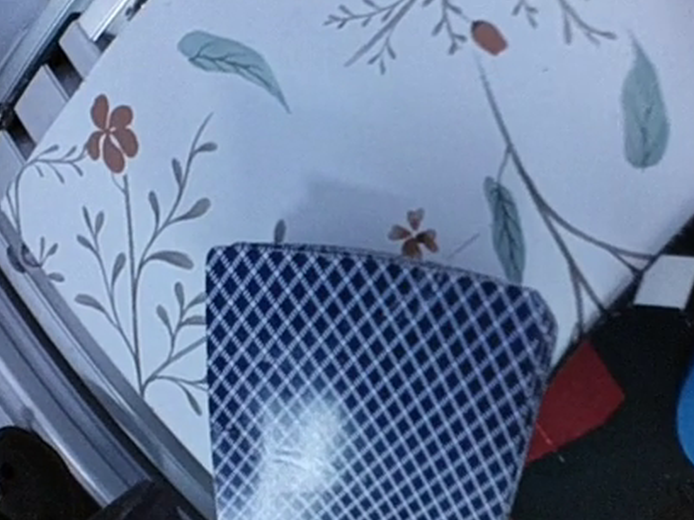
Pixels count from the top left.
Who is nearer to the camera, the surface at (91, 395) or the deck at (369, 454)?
The deck at (369, 454)
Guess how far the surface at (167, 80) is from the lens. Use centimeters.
Approximately 13.0 centimeters
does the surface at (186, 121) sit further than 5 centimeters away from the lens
Yes
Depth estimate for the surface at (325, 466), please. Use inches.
Approximately 4.4 inches
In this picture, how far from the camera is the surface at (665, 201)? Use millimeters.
Approximately 107 millimeters
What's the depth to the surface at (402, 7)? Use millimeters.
Approximately 111 millimeters
